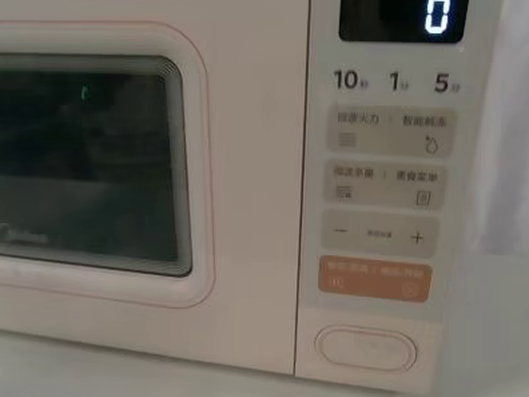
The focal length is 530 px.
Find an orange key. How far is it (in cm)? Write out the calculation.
Position in the image: (374, 278)
Endpoints: (319, 273), (430, 284)
Size in pixels = sqrt((430 - 319)^2 + (284 - 273)^2) = 112 px
Physical size ≈ 5.7 cm
Distance from the camera = focal length * physical size / size in pixels = 530 * 5.7 / 112 = 27.0 cm
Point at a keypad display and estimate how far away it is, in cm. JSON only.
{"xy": [405, 12], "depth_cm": 22.0}
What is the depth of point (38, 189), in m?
0.31
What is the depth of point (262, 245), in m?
0.29
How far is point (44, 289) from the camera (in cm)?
33.8
